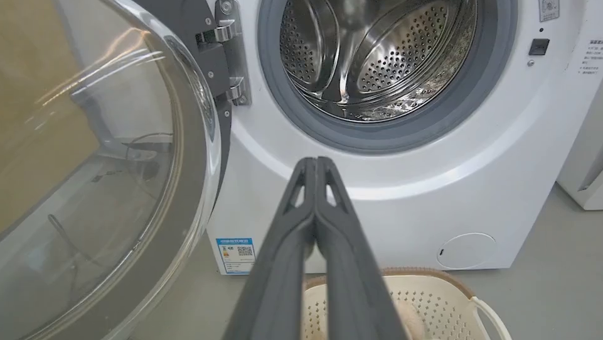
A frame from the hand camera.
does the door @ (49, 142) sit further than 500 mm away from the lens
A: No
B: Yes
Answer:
A: No
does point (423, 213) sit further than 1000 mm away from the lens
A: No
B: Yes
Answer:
A: No
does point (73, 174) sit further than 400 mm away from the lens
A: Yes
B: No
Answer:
B: No
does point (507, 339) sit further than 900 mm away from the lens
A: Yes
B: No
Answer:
B: No
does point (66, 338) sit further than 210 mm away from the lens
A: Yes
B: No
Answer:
A: Yes
